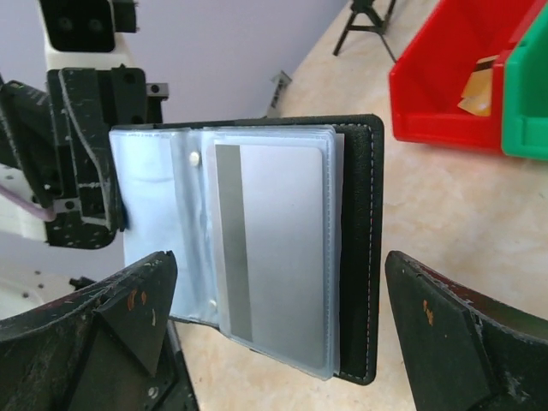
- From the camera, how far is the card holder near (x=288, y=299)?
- 14.0 cm
